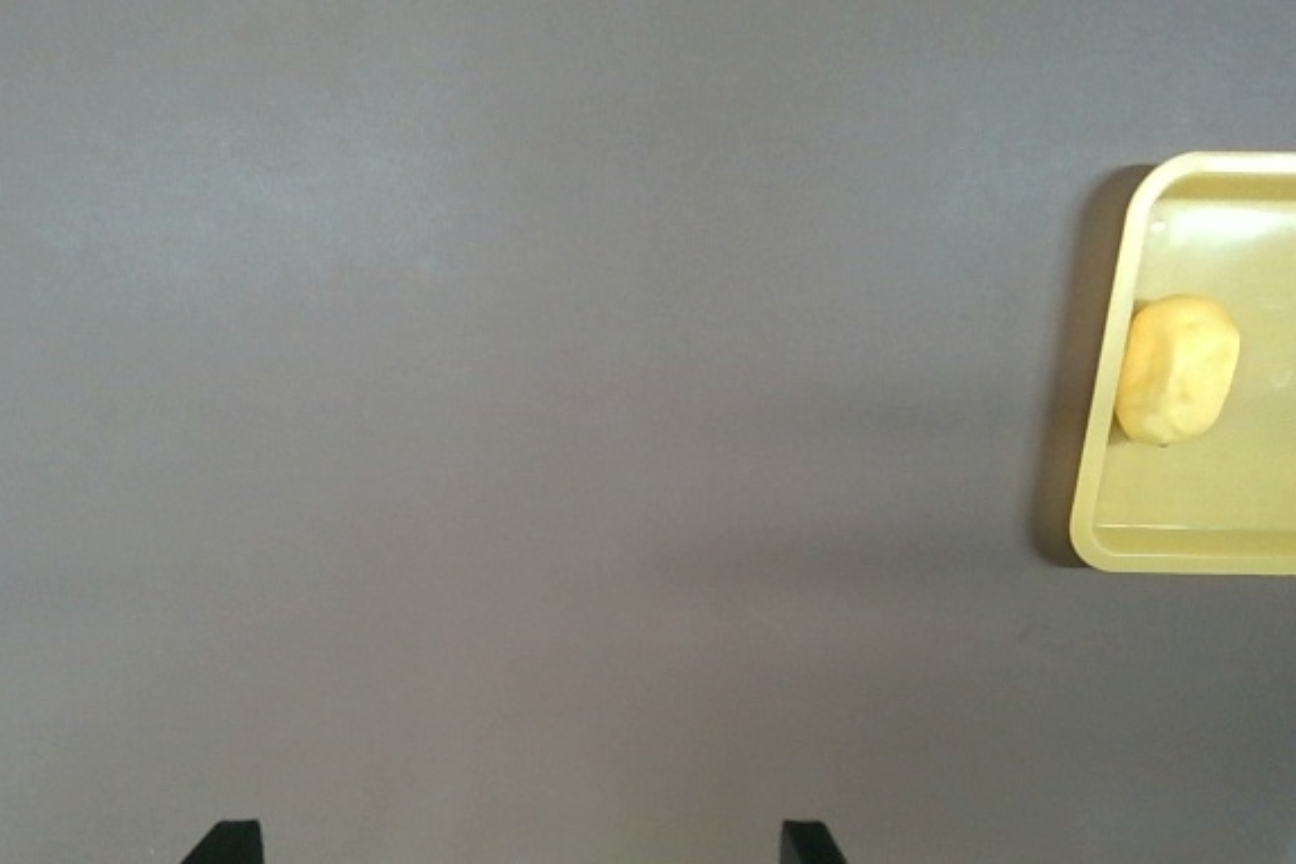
what length is the potato at (1184,347)
I need it in millimeters. No need to be exact. Answer: 91
What's the distance to the potato at (1184,347) from the camera position, in millimeters? No need to be exact. Answer: 526
